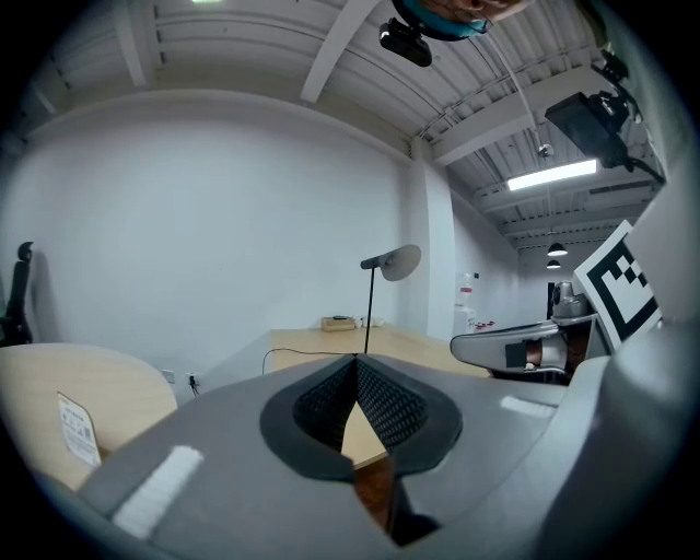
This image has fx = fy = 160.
estimated 3D distance, pixel [229, 253] to pixel [273, 175] (cm) = 63
pixel [435, 228] z-depth (cm) = 154
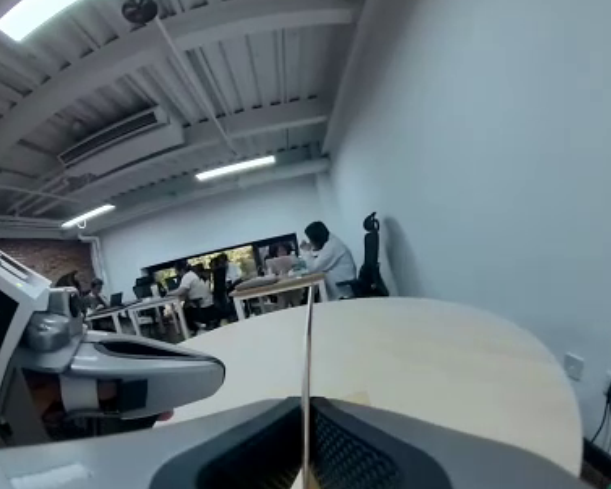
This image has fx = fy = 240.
estimated 3D distance, pixel [166, 104] to pixel [145, 201] (cm) = 229
pixel [279, 415] z-depth (cm) = 9
